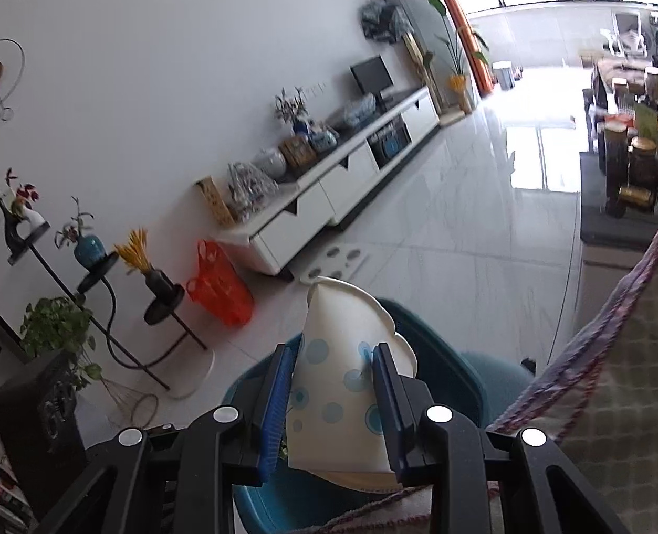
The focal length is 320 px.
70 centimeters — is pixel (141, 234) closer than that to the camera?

No.

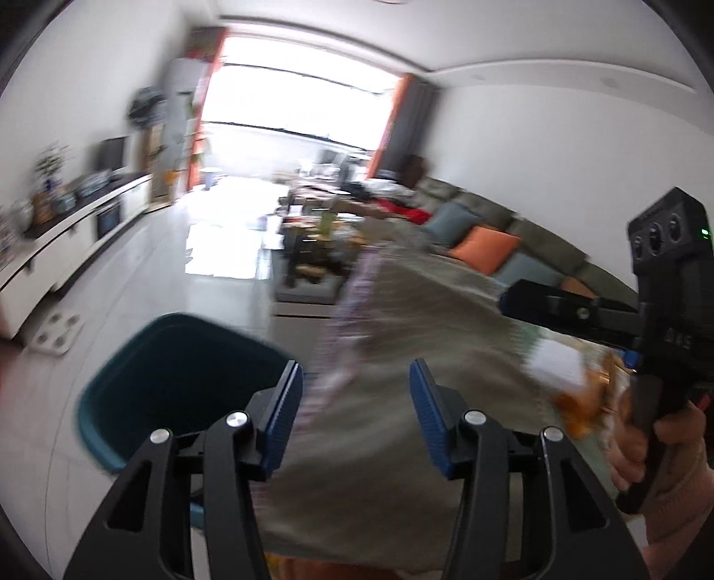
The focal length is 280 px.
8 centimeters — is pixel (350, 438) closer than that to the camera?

No.

